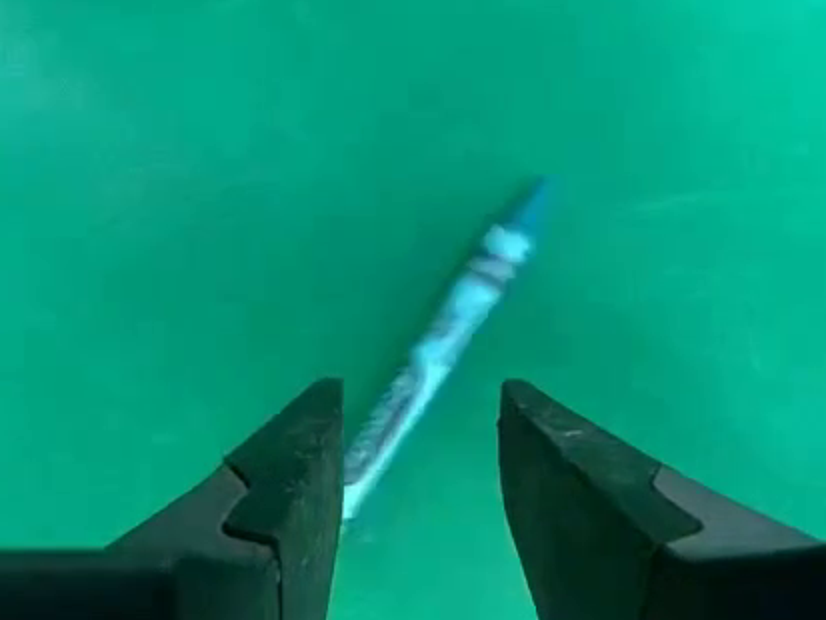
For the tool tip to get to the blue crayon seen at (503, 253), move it 16 millimetres to the right, 20 millimetres up and 31 millimetres forward.
